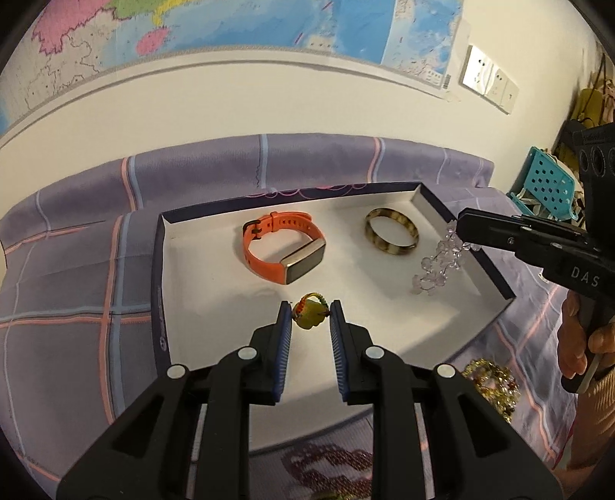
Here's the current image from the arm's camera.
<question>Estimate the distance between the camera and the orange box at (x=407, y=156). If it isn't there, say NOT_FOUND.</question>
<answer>NOT_FOUND</answer>
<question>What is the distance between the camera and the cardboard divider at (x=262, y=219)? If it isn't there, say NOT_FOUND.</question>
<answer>NOT_FOUND</answer>
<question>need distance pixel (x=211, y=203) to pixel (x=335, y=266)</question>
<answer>That's roughly 12.0 cm.</answer>
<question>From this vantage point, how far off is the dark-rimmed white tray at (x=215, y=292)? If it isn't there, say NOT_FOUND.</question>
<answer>It's 16.5 cm away.</answer>
